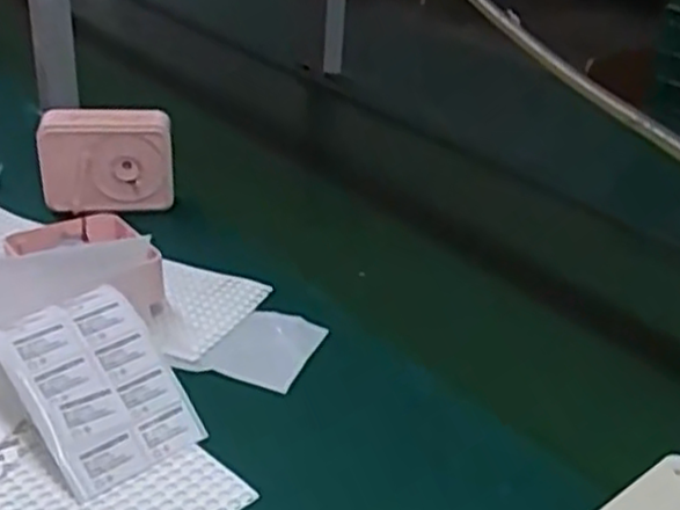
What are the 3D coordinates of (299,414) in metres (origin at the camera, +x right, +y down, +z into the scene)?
(-0.029, 0.116, 0.598)

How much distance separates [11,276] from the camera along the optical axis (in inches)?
23.16

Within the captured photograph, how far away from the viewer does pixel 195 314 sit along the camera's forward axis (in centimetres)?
69.6

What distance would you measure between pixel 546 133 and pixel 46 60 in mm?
689

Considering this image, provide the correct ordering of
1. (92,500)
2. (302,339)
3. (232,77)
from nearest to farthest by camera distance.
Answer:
1. (92,500)
2. (302,339)
3. (232,77)

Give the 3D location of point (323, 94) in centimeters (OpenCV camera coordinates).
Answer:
(-2.5, -24.9, 126.9)

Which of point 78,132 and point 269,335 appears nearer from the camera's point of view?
point 269,335

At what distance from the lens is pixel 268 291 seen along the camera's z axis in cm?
72.2

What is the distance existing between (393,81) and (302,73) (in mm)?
147

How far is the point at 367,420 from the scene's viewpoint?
0.600 metres

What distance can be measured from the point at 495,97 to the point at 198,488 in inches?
35.47

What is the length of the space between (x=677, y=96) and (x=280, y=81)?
34.81 inches

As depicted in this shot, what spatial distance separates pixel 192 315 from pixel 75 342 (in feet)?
0.489

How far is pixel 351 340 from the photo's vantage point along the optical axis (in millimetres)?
670

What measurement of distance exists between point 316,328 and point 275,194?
468 millimetres

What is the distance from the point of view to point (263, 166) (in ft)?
3.590

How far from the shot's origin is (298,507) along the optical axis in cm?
59.5

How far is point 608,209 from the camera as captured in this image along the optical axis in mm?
878

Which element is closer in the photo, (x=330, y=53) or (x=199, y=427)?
(x=199, y=427)

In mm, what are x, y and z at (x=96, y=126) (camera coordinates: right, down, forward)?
(-234, -124, 803)

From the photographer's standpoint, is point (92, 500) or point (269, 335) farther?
point (269, 335)

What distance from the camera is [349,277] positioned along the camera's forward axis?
0.789 metres

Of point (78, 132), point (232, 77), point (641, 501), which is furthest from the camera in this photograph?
point (232, 77)
